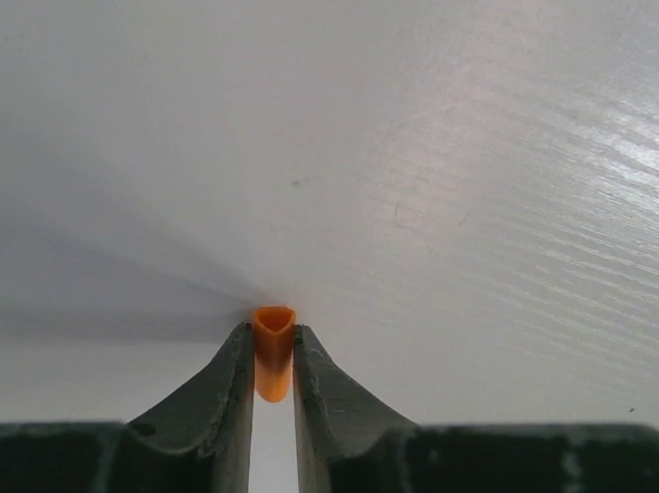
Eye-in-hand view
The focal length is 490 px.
In a straight line, how far is the orange cap from the fingertips in millimetres? Digits only. Answer: 5
